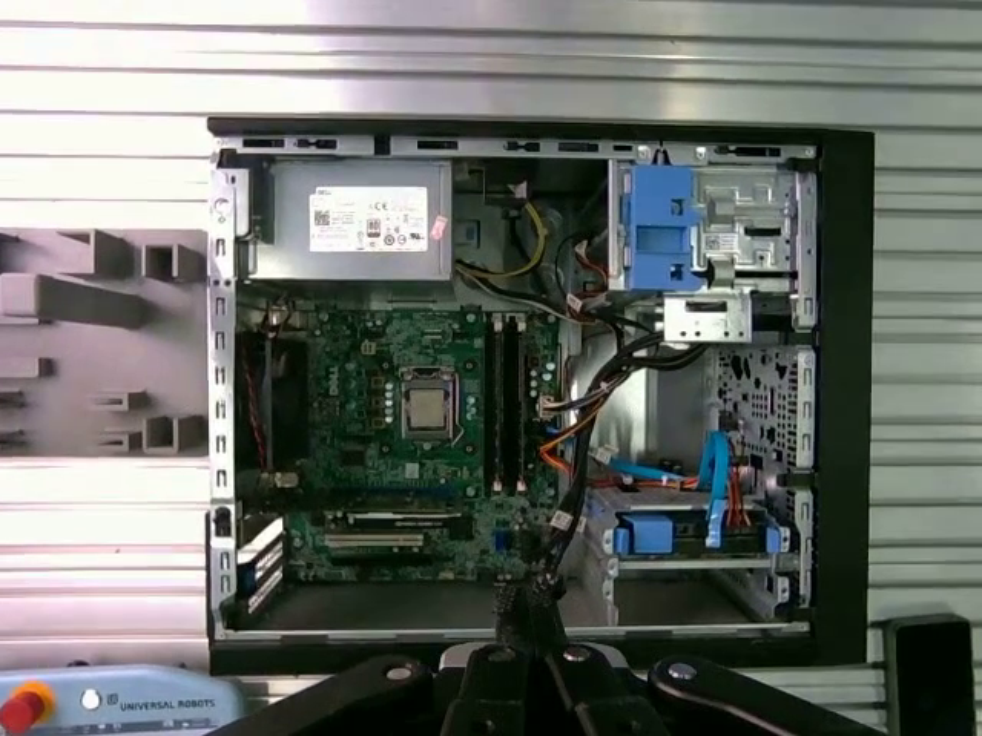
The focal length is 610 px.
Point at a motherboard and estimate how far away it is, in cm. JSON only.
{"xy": [427, 482], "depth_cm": 54.8}
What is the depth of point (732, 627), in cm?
41.3
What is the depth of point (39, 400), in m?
0.545
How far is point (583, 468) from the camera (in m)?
0.495
